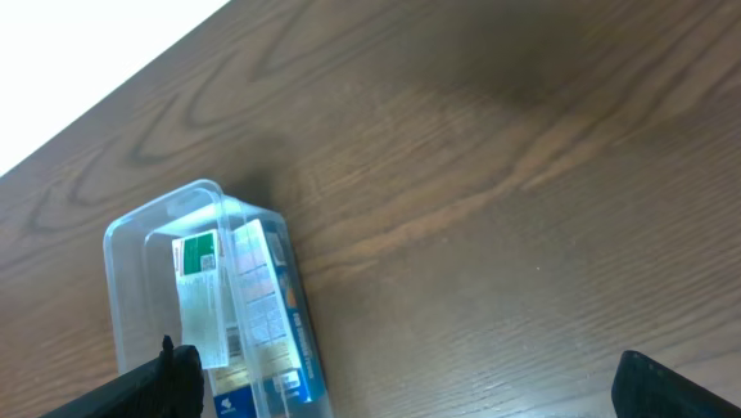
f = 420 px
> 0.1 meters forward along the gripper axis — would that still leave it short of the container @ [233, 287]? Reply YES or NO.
YES
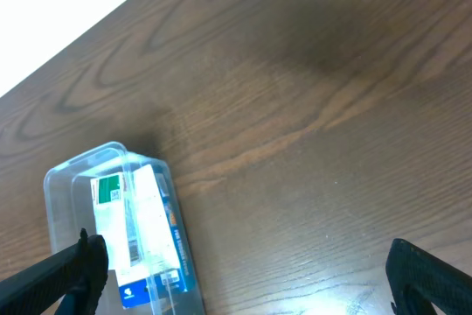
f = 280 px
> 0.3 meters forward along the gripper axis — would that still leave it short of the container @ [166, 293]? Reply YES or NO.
NO
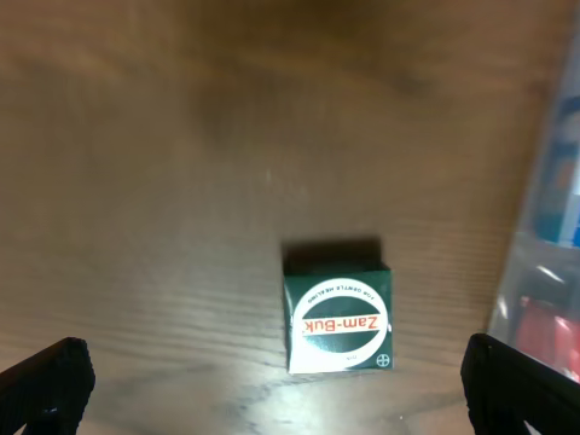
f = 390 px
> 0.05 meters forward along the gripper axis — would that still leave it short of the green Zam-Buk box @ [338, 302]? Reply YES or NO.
YES
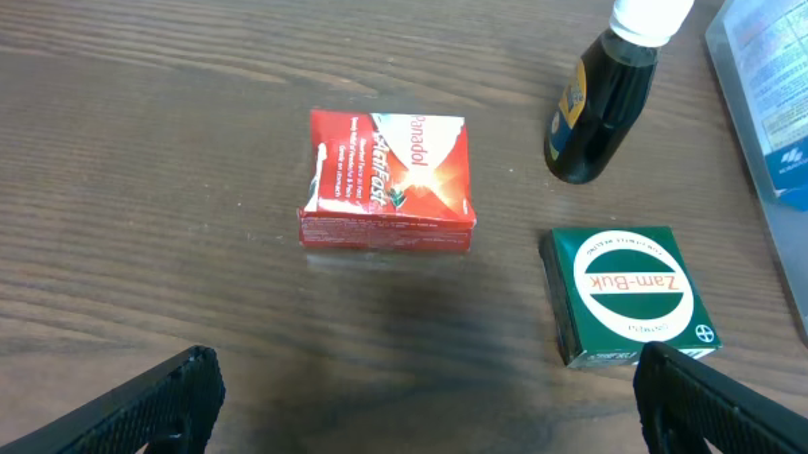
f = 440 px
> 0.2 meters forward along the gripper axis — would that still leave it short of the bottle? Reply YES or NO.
NO
